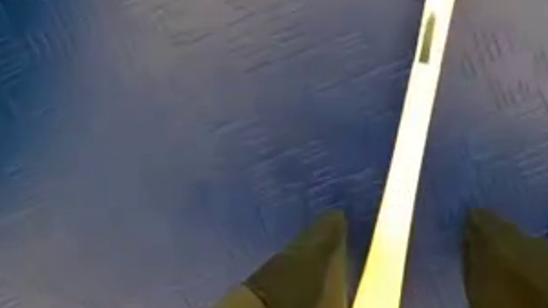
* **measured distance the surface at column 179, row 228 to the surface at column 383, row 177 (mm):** 40
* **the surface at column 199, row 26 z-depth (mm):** 106
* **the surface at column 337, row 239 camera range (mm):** 90
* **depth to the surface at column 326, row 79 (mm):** 106
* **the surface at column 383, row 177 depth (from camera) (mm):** 108
